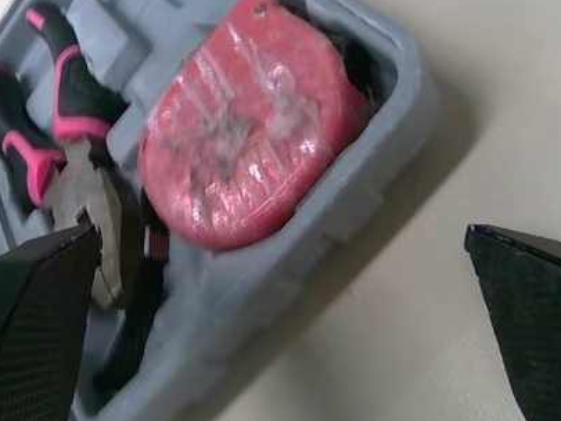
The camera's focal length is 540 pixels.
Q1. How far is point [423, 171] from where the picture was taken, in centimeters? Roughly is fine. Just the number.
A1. 12

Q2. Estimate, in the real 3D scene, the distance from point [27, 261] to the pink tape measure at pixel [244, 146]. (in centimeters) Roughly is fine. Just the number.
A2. 6

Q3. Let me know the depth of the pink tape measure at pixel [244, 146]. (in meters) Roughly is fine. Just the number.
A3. 0.12

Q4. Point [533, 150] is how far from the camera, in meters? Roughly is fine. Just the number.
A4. 0.11

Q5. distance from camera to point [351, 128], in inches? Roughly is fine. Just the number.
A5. 4

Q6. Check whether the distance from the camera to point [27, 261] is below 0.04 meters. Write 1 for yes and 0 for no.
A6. 0

